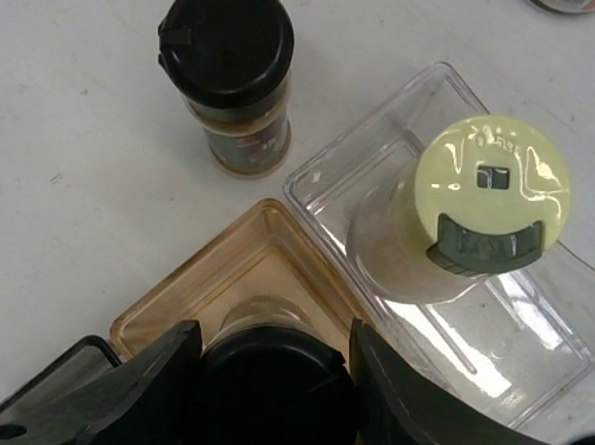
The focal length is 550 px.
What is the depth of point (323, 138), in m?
0.27
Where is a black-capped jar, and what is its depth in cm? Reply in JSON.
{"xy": [224, 34], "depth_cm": 16.3}
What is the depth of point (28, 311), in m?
0.26
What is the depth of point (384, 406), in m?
0.09
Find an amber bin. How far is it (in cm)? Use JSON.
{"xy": [261, 257], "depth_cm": 26.6}
